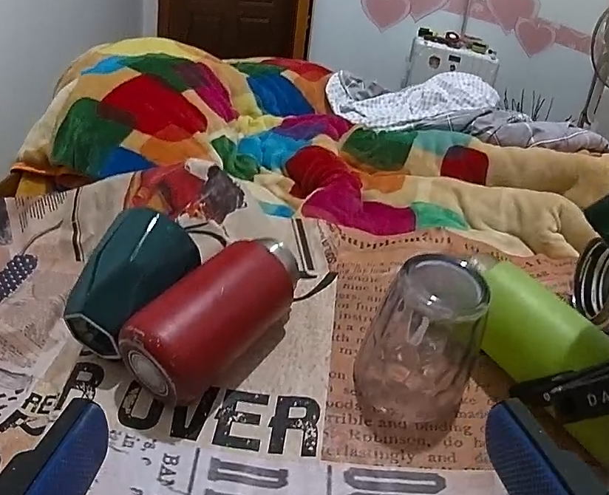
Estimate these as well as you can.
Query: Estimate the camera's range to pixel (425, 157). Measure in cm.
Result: 76.7 centimetres
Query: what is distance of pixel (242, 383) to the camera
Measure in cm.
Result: 27.4 centimetres
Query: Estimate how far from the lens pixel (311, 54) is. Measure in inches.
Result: 79.4 inches
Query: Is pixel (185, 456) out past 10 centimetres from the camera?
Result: yes
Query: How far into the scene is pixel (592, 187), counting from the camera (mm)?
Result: 640 millimetres
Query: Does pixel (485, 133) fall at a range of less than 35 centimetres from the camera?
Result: no
